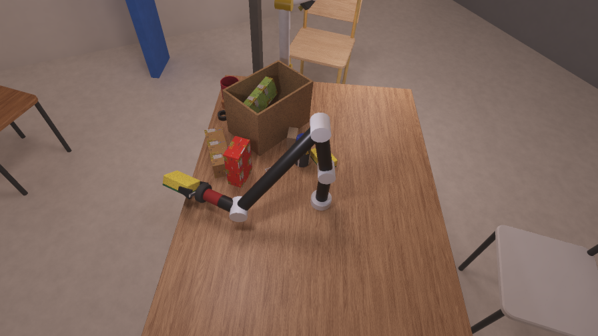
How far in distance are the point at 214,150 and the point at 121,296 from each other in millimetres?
1036

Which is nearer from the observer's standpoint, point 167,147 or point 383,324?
point 383,324

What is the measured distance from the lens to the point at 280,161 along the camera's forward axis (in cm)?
100.8

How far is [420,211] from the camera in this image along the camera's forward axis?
126.2 cm

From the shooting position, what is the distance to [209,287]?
41.04 inches

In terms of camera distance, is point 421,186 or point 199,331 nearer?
point 199,331

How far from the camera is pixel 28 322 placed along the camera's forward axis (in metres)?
1.649

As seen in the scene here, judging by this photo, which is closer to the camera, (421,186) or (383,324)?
(383,324)

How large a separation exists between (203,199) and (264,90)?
0.518 m

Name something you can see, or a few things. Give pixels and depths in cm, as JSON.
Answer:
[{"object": "box", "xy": [217, 150], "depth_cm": 130.0}]

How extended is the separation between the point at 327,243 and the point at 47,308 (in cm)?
151.5

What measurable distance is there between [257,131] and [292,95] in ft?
0.640

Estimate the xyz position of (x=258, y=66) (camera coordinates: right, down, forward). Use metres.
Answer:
(-0.307, -0.774, 2.595)

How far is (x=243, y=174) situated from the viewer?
1.251 m

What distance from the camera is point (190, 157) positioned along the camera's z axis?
236.0 centimetres

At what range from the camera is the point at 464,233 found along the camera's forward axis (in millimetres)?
2092

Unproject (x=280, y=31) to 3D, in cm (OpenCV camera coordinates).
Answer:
(-7.5, -55.8, 139.6)

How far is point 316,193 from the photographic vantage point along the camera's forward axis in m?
1.208
